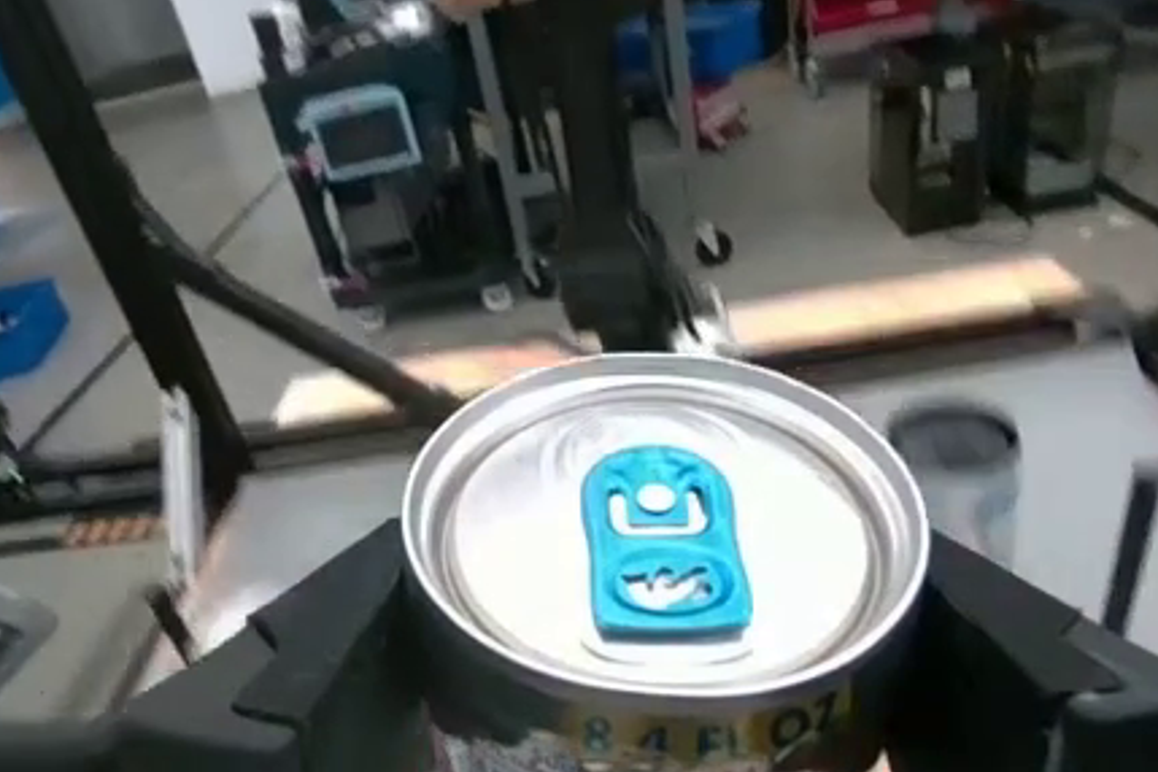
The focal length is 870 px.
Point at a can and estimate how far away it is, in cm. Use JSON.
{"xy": [668, 530], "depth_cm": 9.1}
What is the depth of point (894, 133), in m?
2.868
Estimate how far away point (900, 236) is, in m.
2.807
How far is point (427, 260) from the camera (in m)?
3.035
